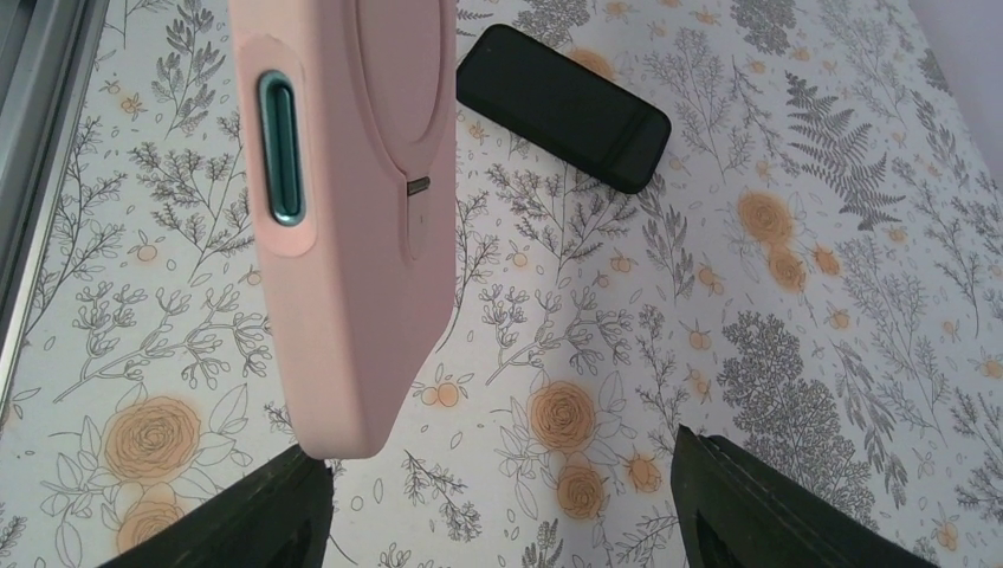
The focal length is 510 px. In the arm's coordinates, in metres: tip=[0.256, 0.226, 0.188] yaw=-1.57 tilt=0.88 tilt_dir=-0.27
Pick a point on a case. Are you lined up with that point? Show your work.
Case: at (356, 237)
Spot straight below the gripper: (411, 488)
Error right in the picture ≈ -0.032 m
Error up in the picture ≈ 0.031 m
Picture right, in the arm's axes = (cos(yaw), sin(yaw)) = (cos(-1.57), sin(-1.57)) = (0.001, -1.000)
Picture up, in the arm's axes = (-sin(yaw), cos(yaw)) = (1.000, 0.001)
Move = error right * picture right + error up * picture up = -0.032 * (0.001, -1.000) + 0.031 * (1.000, 0.001) = (0.031, 0.032) m
New position = tip + move = (0.256, 0.226) + (0.031, 0.032) = (0.287, 0.258) m
Distance to move = sqrt(0.031^2 + 0.032^2) = 0.045 m
Lined up (within 0.02 m)? 0.045 >= 0.02, so no
